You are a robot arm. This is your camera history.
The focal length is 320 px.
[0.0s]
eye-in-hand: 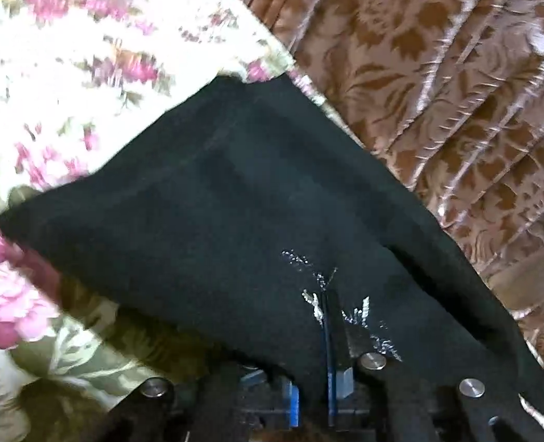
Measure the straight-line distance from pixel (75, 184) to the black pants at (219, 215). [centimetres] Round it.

Close to 8 cm.

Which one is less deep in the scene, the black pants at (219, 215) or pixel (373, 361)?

Closer: pixel (373, 361)

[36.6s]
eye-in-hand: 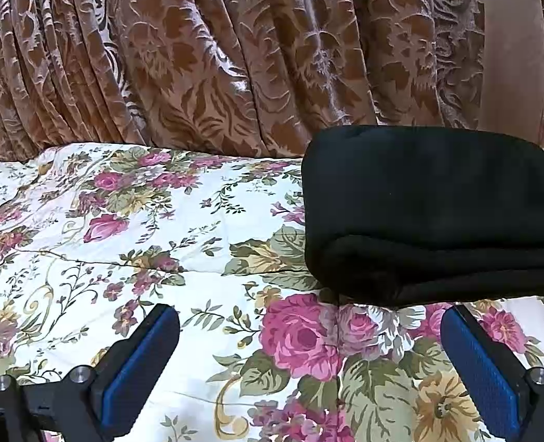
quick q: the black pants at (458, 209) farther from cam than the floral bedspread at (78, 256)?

No

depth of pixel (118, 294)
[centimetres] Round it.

That's 22 cm.

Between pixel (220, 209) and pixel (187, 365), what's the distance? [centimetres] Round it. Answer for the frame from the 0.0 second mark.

roughly 8 cm

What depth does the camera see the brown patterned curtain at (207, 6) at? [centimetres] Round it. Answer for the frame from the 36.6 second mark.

The brown patterned curtain at (207, 6) sits about 37 cm away.

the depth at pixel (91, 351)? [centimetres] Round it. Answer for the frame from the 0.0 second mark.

That's 11 cm.

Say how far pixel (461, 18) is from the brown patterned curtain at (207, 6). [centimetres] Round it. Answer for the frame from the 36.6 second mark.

Approximately 36 cm.

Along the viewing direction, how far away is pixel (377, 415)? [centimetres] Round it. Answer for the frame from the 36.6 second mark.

The camera is 13 cm from pixel (377, 415).

